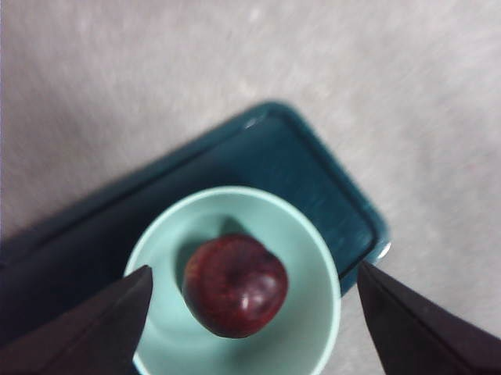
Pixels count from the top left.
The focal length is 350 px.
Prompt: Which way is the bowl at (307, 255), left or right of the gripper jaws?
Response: right

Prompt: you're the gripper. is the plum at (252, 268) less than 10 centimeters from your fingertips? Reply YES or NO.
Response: YES

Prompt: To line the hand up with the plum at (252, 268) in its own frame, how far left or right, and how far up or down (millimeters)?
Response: 3 millimeters to the left, then 42 millimeters down

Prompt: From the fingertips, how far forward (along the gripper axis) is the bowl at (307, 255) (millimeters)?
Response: roughly 92 millimeters

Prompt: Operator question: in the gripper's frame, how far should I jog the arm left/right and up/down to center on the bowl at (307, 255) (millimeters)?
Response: 31 millimeters to the right, then 49 millimeters down

